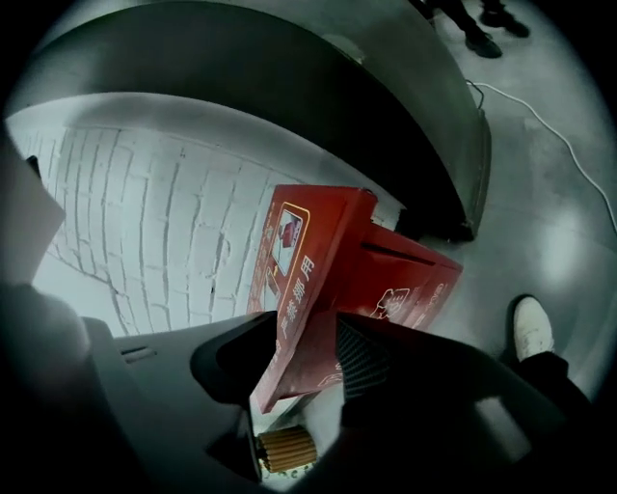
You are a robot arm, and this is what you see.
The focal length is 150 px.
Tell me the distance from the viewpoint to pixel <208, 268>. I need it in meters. 0.29 meters.
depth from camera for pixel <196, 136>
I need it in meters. 0.19 meters.
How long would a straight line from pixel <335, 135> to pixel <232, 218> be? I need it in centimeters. 26 centimeters.
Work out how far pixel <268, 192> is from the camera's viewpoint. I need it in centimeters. 28 centimeters.
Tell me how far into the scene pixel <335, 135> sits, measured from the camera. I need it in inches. 10 inches.
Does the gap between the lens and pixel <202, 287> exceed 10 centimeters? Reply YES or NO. YES.
